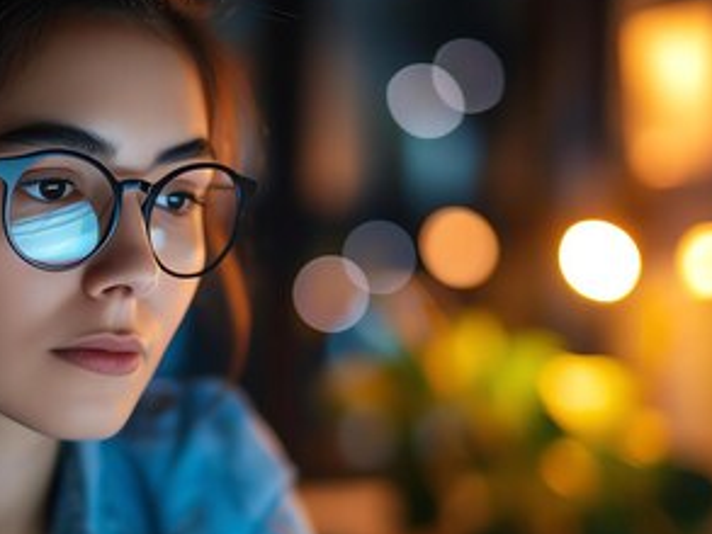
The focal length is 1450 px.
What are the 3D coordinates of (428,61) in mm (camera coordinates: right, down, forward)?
(213, -608, 4378)

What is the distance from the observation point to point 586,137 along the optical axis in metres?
4.39

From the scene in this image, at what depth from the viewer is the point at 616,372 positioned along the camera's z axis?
4.18 meters

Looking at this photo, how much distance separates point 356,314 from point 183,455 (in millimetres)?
2990

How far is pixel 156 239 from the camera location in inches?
37.8

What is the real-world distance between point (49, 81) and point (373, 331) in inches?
122

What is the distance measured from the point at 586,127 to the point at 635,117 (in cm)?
14

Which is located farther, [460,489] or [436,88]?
[436,88]

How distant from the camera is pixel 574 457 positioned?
3.66 metres

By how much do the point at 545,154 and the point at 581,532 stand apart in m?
1.27

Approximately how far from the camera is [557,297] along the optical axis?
4365 mm

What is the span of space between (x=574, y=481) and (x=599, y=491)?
0.09 metres

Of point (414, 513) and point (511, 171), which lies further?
point (511, 171)

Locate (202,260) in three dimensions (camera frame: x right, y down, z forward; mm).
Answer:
(-106, -4, 1005)

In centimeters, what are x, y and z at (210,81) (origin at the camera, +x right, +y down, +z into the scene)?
(-11, -14, 107)

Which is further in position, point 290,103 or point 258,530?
point 290,103

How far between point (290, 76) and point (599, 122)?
94cm

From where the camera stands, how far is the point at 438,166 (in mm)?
4367

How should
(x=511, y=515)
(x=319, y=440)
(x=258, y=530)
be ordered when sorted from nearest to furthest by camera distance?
(x=258, y=530)
(x=511, y=515)
(x=319, y=440)

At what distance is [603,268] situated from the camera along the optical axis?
3.93 meters

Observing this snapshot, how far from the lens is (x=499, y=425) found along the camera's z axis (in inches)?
142

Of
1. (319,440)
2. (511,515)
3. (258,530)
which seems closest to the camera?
(258,530)

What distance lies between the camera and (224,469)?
46.7 inches
